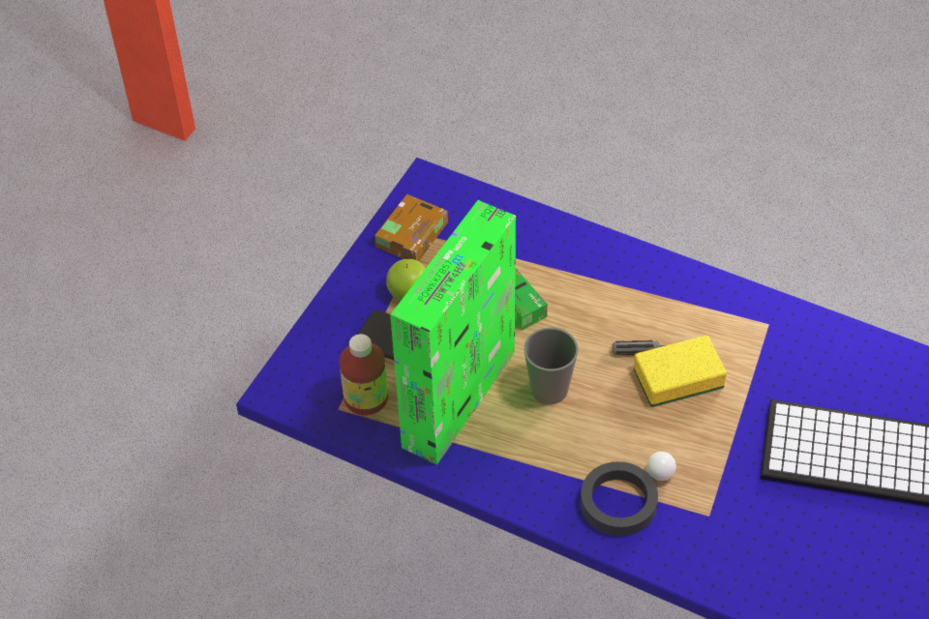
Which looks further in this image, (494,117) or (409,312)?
(494,117)

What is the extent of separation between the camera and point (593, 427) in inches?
94.37

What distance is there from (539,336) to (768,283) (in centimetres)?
131.4

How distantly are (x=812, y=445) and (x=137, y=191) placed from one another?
1.928 meters

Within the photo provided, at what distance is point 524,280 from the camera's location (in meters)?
2.523

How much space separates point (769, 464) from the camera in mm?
2332

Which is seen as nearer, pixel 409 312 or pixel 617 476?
pixel 409 312

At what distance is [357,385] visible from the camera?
2.361m

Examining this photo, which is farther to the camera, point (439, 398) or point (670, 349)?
point (670, 349)

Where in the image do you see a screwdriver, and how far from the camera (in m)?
(634,346), 2.460 m

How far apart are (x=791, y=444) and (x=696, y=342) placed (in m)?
0.203

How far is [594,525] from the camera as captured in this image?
90.16 inches

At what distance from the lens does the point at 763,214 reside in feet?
12.161

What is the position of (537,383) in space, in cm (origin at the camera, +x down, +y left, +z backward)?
(10.4, -10.3, -238.2)

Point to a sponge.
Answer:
[679, 370]

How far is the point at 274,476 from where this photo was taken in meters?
3.308

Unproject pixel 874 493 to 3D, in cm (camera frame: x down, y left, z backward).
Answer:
(25.1, -55.7, -230.7)

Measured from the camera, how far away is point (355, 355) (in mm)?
2336

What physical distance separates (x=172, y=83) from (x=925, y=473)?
6.669 feet
